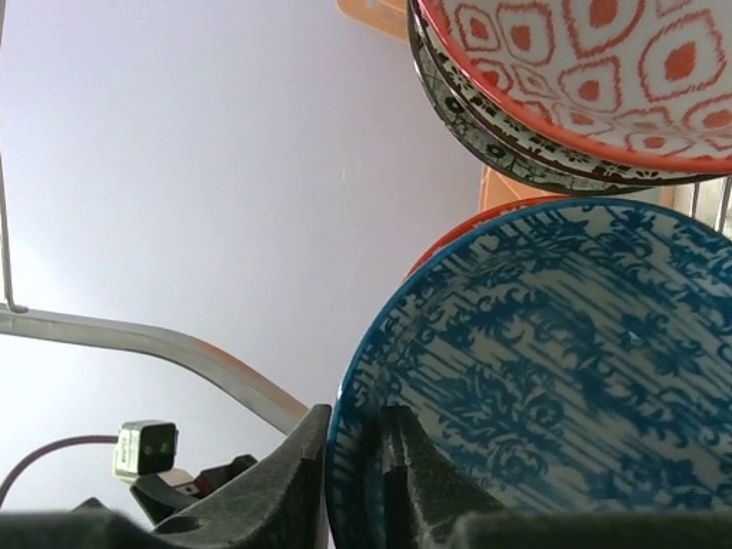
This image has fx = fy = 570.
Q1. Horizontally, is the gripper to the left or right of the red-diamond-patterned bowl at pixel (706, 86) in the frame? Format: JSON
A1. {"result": "left"}

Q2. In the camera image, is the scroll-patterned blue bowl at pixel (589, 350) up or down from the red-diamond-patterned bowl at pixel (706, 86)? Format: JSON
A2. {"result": "down"}

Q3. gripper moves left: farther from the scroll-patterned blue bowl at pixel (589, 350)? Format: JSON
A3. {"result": true}

